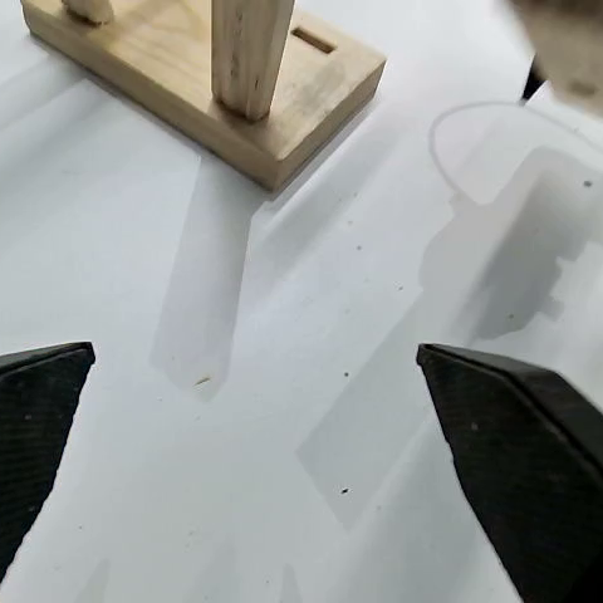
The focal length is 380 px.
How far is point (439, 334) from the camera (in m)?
0.221
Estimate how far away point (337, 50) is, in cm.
27.0
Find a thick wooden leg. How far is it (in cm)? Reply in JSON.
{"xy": [249, 28], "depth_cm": 18.1}
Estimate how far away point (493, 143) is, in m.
0.283
